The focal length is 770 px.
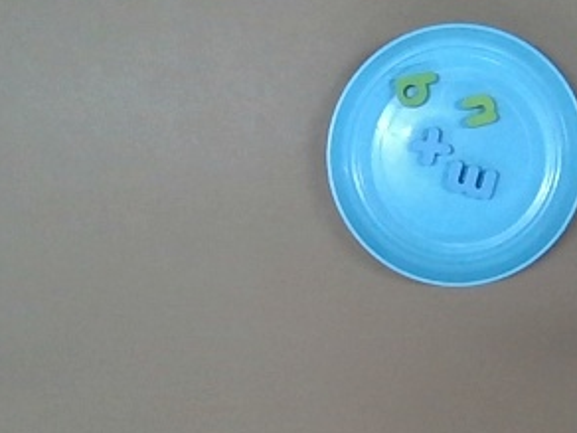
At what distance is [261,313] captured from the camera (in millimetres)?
643

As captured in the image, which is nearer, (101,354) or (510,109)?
(510,109)

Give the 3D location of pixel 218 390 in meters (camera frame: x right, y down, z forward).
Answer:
(-0.057, 0.147, 0.657)

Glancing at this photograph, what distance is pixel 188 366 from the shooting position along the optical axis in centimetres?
65.9

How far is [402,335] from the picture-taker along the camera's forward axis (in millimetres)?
622

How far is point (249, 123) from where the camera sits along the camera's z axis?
0.629 m

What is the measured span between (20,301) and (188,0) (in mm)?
284

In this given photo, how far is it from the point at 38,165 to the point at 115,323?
142mm

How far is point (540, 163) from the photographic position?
0.578 m

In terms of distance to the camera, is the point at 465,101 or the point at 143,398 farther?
the point at 143,398

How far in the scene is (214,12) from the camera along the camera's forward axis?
0.626 m

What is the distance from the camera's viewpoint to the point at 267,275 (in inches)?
25.15

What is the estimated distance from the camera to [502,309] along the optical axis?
603 mm

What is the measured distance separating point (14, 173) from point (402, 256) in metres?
0.322

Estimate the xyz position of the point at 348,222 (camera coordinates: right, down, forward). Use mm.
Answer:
(48, 5, 596)

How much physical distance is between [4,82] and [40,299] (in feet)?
0.581

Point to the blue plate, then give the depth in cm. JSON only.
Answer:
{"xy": [461, 155], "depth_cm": 59.2}

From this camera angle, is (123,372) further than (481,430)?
Yes
